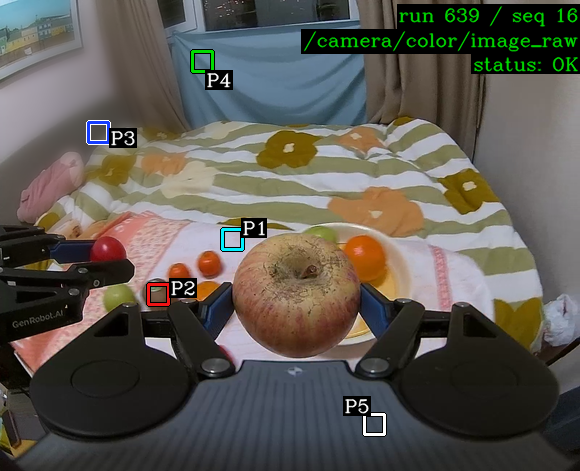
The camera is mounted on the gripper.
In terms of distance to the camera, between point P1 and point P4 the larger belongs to point P4.
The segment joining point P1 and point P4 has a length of 1.451 m.
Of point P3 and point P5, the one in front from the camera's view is point P5.
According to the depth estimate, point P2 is 0.329 m from the camera.
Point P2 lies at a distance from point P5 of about 0.358 m.
